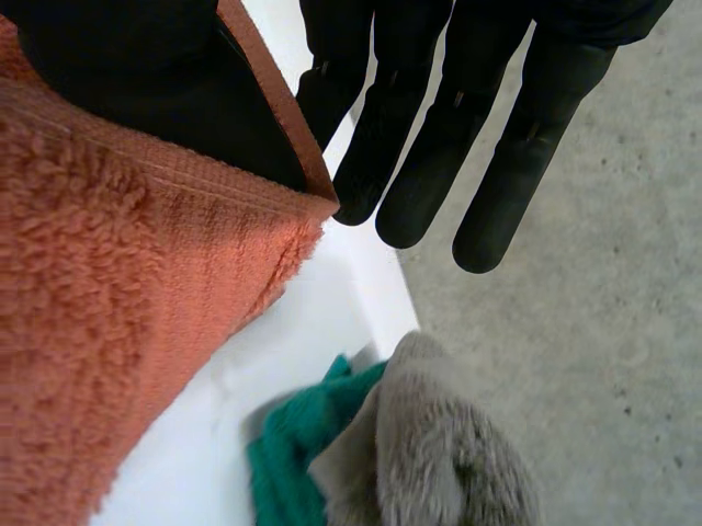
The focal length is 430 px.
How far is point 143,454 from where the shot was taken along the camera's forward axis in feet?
0.55

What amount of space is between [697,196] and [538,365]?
0.825ft

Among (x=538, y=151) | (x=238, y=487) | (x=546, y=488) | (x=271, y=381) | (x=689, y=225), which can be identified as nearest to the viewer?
(x=538, y=151)

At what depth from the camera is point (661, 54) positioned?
446 mm

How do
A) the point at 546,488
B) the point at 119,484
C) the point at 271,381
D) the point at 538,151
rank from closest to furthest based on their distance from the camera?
the point at 538,151 → the point at 119,484 → the point at 271,381 → the point at 546,488

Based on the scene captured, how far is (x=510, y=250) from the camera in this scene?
1.726ft

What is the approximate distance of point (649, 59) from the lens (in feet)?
1.48

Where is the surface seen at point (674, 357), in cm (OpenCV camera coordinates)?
(36.5, 11.0, 47.7)

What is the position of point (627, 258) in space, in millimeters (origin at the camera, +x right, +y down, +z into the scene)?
(315, -2, 481)

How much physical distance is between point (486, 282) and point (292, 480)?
0.40 m

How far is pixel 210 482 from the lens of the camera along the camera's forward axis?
19.1 centimetres

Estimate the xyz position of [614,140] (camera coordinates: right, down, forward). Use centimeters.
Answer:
(29.4, -13.1, 47.1)

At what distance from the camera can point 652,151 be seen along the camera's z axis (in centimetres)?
46.0

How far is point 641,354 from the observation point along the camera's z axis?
1.603ft

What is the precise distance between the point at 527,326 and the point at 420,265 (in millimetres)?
150

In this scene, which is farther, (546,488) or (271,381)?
(546,488)

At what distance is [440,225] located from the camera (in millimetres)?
553

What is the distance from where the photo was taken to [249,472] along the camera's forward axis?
21.2 centimetres

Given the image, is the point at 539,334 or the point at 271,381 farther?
the point at 539,334

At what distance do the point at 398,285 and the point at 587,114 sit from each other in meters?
0.29

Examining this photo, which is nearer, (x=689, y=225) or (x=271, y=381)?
(x=271, y=381)

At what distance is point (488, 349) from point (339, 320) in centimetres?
27.9

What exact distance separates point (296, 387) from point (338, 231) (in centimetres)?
18.0
